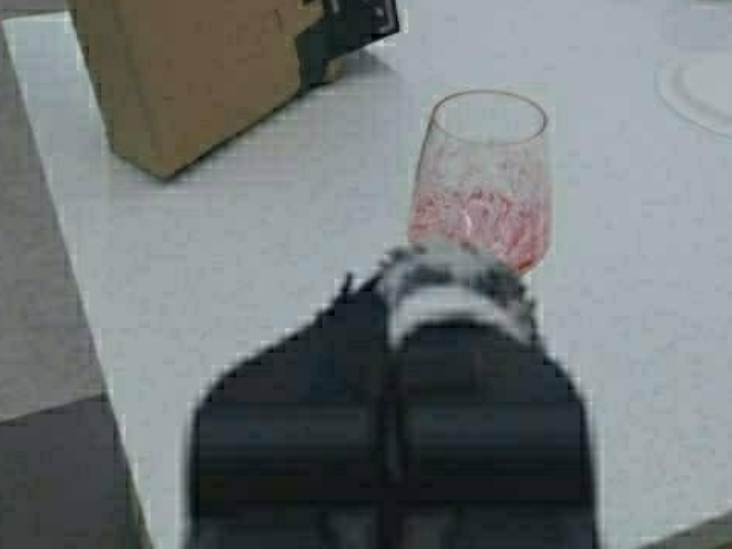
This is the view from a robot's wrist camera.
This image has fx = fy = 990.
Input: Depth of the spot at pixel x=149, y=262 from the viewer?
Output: ~78.0 cm
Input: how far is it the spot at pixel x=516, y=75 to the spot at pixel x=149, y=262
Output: ~45.8 cm
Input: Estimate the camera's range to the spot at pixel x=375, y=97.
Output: ~99.6 cm
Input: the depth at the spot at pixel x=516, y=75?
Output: ~103.0 cm
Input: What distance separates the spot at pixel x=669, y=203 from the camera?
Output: ~83.4 cm
